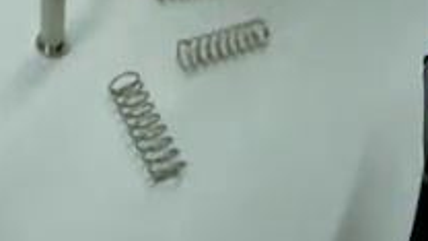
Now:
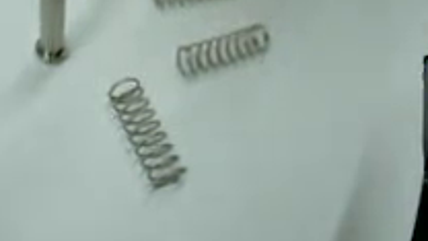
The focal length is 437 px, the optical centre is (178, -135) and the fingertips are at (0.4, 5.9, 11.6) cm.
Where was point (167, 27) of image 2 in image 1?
[168, 22]
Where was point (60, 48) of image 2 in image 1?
[61, 42]
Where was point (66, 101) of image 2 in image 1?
[67, 96]
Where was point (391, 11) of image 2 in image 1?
[390, 8]
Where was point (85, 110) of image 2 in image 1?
[85, 105]
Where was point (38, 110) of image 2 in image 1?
[38, 105]
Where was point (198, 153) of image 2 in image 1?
[198, 148]
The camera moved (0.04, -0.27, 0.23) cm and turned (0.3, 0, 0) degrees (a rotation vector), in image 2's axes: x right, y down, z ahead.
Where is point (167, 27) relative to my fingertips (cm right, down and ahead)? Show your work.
Match in image 1: (168, 22)
Lens distortion: small
Without the rotation = (168, 22) rotated by (-0.3, 0, 0) degrees = (168, 25)
Shift in y = 25 − 27 = -2 px, too small to triangulate
Depth ≈ 23.6 cm
Right of the camera ≈ -0.6 cm
Down from the camera ≈ 9.2 cm
Offset = (right, down, depth) − fingertips = (-0.6, 9.2, 23.6) − (0.4, 5.9, 11.6) = (-1.0, 3.3, 12.0) cm
If I closed now, would that point be between the fingertips? no
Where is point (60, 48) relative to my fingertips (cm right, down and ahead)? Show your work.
Match in image 1: (61, 42)
Lens distortion: too large to triangulate
Depth ≈ 19.7 cm
Right of the camera ≈ -5.8 cm
Down from the camera ≈ 9.0 cm
Offset = (right, down, depth) − fingertips = (-5.8, 9.0, 19.7) − (0.4, 5.9, 11.6) = (-6.2, 3.1, 8.1) cm
If I closed now, would that point be between the fingertips? no
